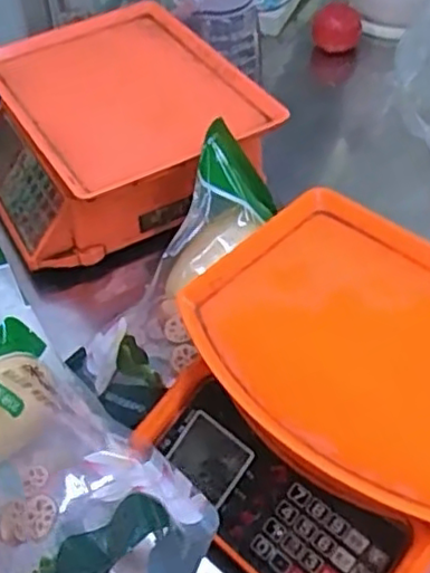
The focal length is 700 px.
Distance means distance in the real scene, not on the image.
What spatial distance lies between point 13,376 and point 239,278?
0.654 feet

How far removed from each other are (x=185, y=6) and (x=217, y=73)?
0.123 meters

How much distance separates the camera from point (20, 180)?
0.764 m

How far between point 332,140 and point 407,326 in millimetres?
632

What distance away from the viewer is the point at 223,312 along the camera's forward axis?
55.7 centimetres

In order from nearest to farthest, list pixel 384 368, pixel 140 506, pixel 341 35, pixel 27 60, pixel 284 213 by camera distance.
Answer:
pixel 140 506 → pixel 384 368 → pixel 284 213 → pixel 27 60 → pixel 341 35

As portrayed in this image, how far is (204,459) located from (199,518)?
0.267ft

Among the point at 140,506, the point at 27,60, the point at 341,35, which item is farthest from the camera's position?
the point at 341,35

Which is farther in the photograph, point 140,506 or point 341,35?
point 341,35

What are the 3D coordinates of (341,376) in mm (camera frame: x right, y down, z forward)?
(95, 69, 542)

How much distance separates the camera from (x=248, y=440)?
535mm

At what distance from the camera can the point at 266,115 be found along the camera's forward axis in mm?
717

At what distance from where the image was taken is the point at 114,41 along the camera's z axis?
851 mm

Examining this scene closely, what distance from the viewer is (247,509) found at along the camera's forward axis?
52.4 cm

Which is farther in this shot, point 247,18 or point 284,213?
point 247,18

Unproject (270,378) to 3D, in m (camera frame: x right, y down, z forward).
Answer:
(0.042, 0.070, 0.539)

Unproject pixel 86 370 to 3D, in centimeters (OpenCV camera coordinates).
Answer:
(-12.4, 8.1, 66.4)

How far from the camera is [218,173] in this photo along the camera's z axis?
67.8 cm

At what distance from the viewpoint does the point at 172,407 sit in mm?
558

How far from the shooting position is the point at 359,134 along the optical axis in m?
1.120

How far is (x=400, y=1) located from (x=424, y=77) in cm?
23.5

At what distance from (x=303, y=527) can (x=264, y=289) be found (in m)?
0.184
